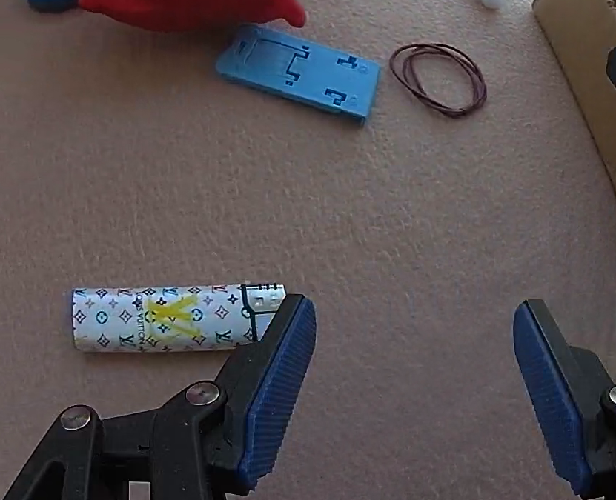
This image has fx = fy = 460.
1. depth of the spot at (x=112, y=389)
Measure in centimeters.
15.0 centimeters
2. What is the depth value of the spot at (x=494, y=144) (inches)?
8.6 inches
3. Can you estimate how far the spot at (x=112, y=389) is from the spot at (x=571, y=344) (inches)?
7.8 inches
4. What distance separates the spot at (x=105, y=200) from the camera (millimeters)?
171 millimeters
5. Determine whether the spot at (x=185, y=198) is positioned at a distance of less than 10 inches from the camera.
Yes
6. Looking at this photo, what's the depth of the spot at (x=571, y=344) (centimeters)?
18.8 centimeters
